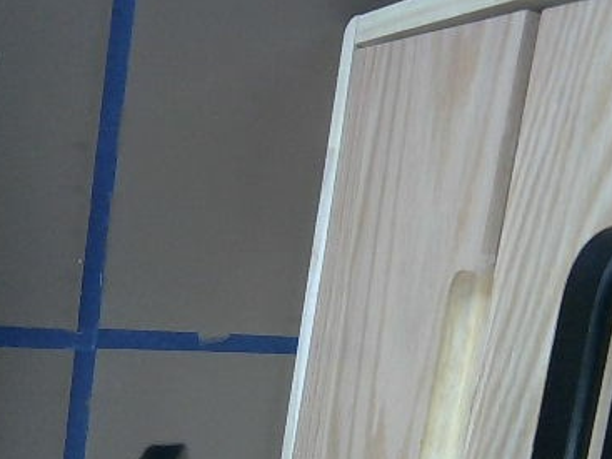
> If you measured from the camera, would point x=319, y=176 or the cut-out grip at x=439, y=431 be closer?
The cut-out grip at x=439, y=431.
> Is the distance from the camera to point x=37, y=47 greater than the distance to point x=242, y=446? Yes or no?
No.
